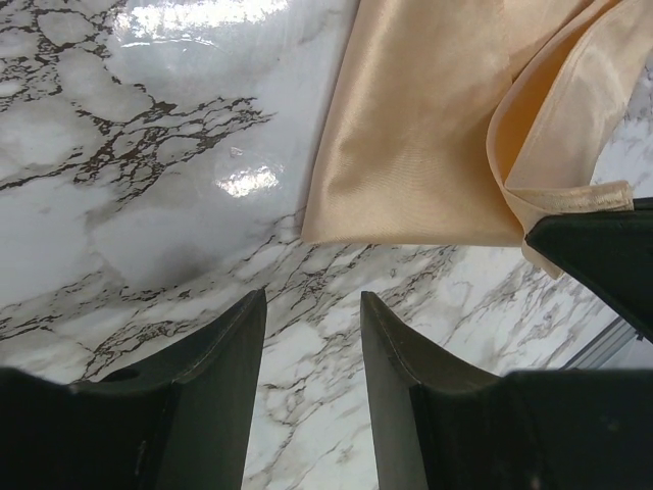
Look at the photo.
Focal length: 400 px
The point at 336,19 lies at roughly 153 millimetres from the camera.
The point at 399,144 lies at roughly 187 millimetres from the camera.
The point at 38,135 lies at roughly 114 millimetres from the camera.
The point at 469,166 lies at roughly 205 millimetres from the camera.
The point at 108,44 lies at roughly 116 millimetres from the camera.
